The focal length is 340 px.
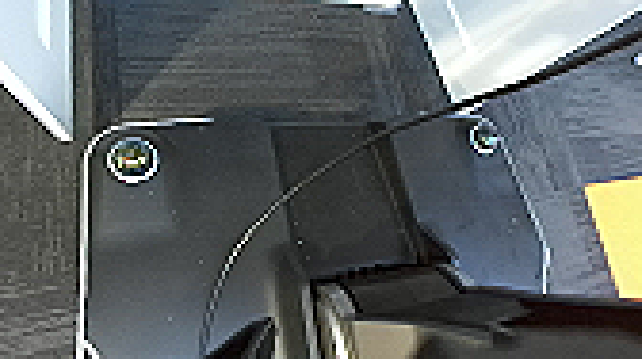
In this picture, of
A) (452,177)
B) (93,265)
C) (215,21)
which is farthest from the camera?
(215,21)

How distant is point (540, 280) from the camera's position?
0.539 m

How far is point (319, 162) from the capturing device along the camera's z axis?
54.3cm

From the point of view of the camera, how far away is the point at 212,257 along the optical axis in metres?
0.403

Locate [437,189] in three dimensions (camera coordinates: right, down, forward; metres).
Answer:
(0.192, 0.000, 0.543)

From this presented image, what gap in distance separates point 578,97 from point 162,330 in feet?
4.543

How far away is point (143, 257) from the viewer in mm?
381

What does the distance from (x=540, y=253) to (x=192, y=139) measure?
56.7 centimetres

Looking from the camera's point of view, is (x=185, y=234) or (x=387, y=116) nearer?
(x=185, y=234)

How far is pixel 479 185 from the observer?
572 millimetres

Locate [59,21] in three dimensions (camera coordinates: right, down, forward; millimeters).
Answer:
(-426, -278, 563)

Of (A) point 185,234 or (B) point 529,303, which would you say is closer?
(B) point 529,303

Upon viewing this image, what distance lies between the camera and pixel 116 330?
1.148 ft

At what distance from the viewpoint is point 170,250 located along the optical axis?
392mm

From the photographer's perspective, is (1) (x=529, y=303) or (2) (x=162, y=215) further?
(2) (x=162, y=215)

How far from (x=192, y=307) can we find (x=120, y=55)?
1.938 ft

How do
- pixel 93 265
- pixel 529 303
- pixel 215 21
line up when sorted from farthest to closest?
pixel 215 21 → pixel 93 265 → pixel 529 303

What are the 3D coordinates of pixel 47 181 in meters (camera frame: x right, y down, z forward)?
(-0.483, -0.013, 0.612)

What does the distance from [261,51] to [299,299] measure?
2.104ft

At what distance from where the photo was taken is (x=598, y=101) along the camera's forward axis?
1.170 m

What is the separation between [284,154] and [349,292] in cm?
24.8

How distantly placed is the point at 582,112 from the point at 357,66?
812 millimetres

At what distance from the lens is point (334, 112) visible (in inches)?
33.42
